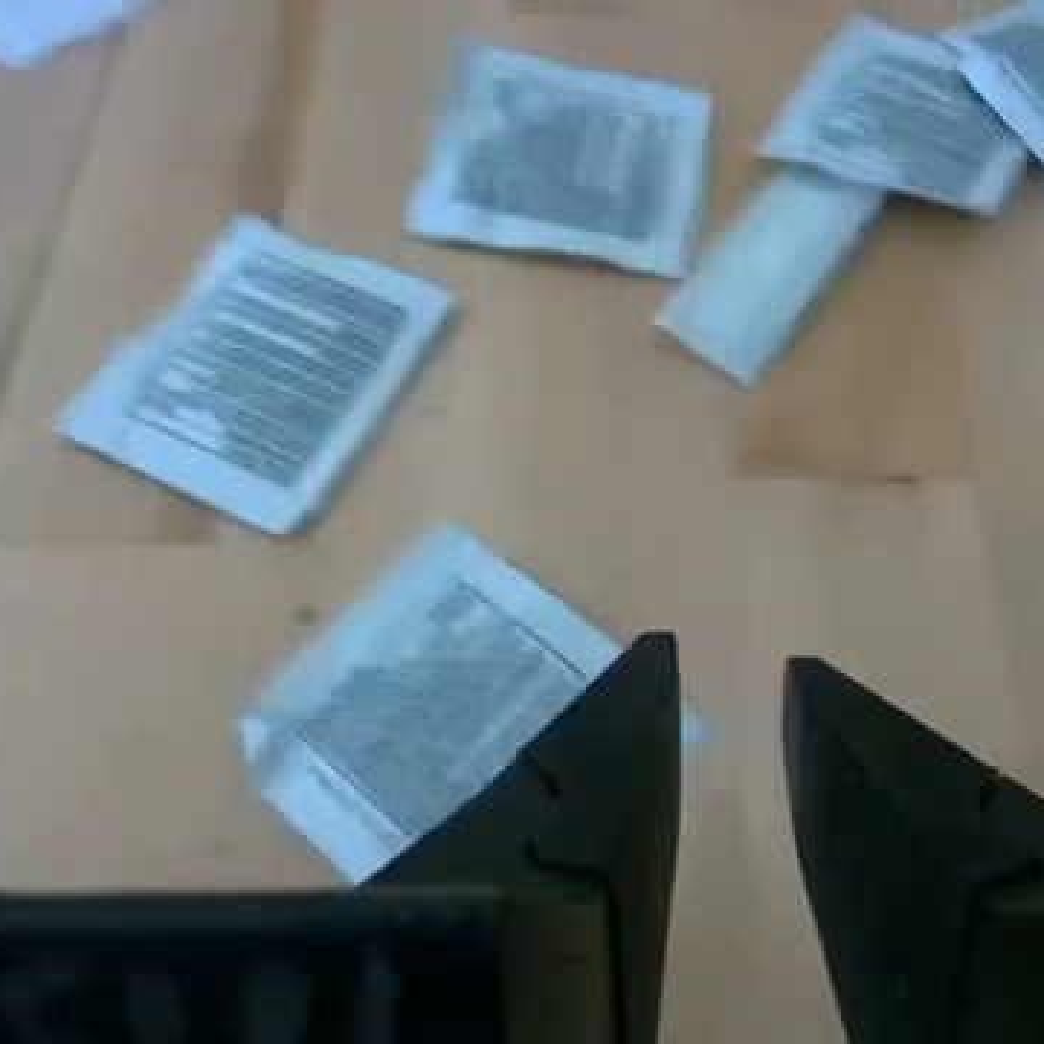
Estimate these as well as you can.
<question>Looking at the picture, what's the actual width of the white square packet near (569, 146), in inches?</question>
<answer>2.2 inches</answer>
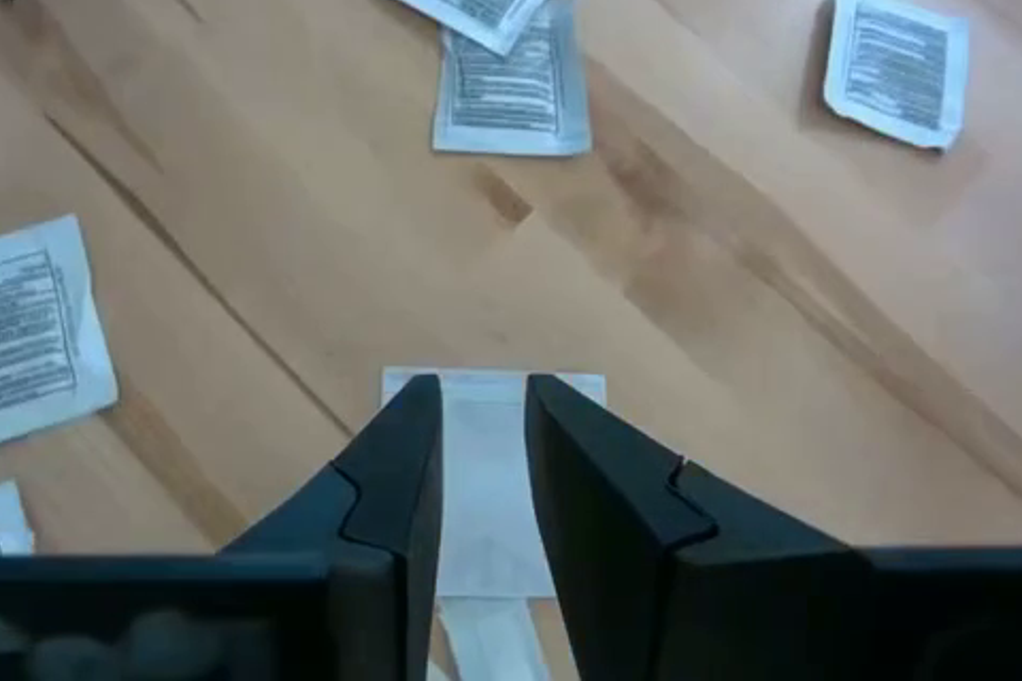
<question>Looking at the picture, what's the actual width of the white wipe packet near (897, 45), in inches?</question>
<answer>1.9 inches</answer>
